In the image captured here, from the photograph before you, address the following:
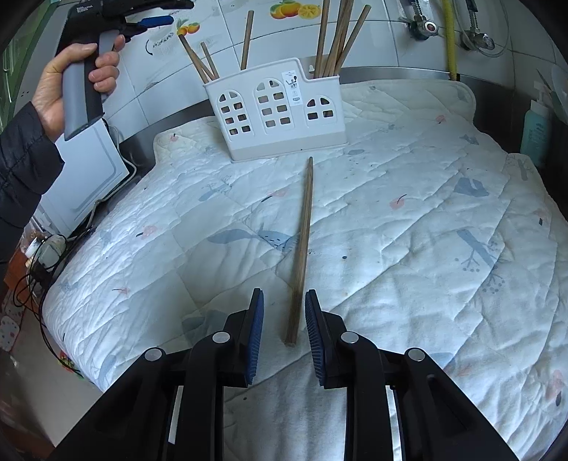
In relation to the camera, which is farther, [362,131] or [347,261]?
[362,131]

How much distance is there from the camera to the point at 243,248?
7.48 inches

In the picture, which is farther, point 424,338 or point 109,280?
point 109,280

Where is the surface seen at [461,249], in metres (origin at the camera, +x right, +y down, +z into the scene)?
(0.133, 0.012, 0.129)

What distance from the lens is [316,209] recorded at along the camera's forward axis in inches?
8.11

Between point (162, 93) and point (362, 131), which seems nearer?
point (362, 131)

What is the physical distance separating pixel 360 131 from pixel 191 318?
1.195 feet

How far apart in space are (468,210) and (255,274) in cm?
19.8

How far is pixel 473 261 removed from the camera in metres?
0.118

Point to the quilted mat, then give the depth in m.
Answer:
(410, 225), 0.161 m

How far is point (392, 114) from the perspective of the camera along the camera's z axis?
358 millimetres

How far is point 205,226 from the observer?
23.0 cm

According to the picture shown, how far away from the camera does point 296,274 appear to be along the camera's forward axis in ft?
0.507

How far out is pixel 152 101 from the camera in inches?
18.45

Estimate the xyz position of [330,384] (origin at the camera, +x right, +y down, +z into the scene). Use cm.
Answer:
(1.6, 5.1, 6.1)

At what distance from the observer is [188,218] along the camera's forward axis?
25.3 centimetres

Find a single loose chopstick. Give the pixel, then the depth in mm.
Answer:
(300, 254), 168 mm

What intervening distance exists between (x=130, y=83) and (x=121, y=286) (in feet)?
1.975

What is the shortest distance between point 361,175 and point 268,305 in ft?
0.567
